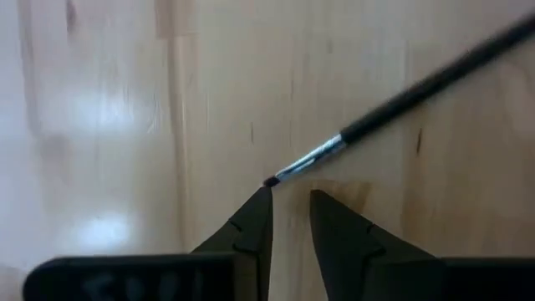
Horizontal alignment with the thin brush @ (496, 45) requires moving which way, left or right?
Right.
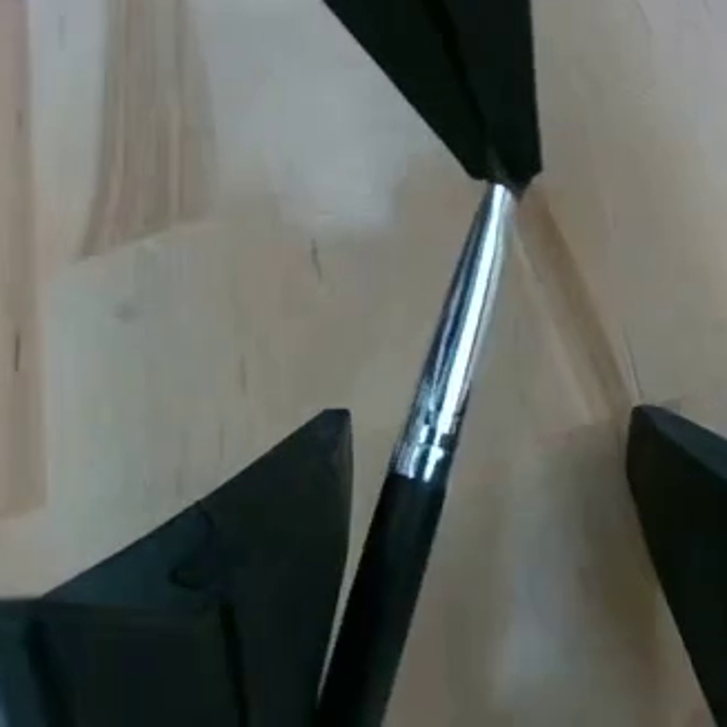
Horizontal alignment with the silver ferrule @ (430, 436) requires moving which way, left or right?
Left.
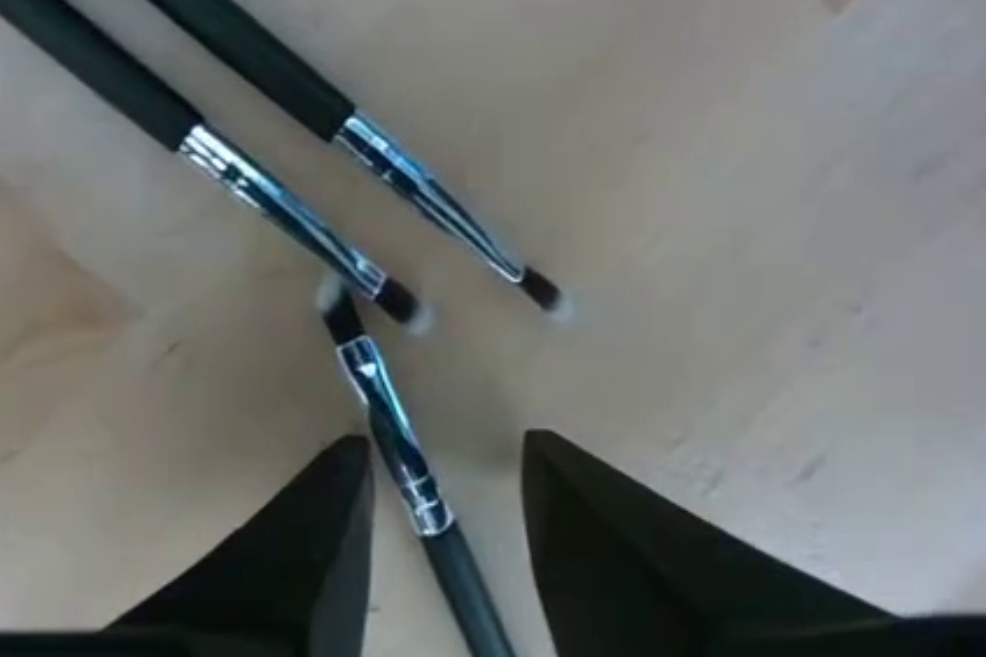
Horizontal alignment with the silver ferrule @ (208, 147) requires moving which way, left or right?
Left.
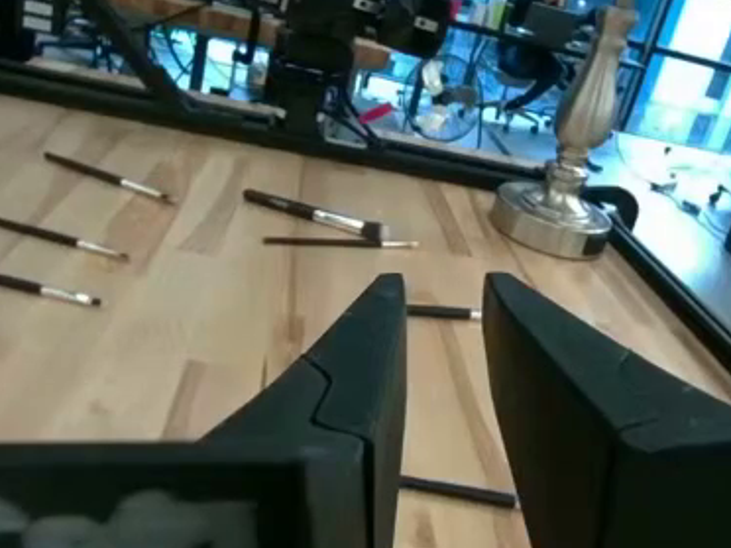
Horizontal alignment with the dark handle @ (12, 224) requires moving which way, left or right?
Left.
